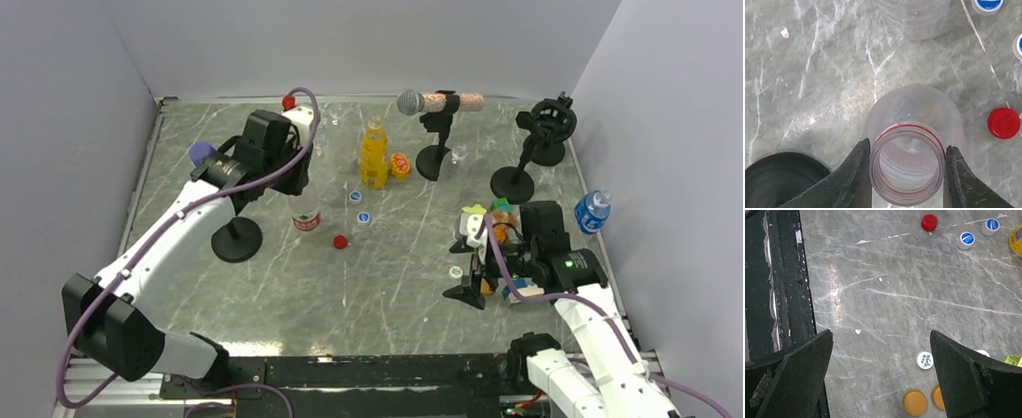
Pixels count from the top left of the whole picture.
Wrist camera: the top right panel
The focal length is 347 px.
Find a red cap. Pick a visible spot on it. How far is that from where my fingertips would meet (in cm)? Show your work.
Where the fingertips would meet: at (913, 151), depth: about 14.9 cm
Red cap: at (1003, 124), depth: about 34.2 cm
Ahead = object depth - fingertip depth = 34.2 - 14.9 = 19.3 cm
Right of the fingertips: about 8.2 cm
Down from the fingertips: about -0.4 cm
Straight-line distance = sqrt(ahead^2 + right^2 + down^2) = sqrt(19.3^2 + 8.2^2 + (-0.4)^2) = 21.0 cm
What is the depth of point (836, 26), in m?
0.352
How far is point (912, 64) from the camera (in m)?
0.352
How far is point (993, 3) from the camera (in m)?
0.334
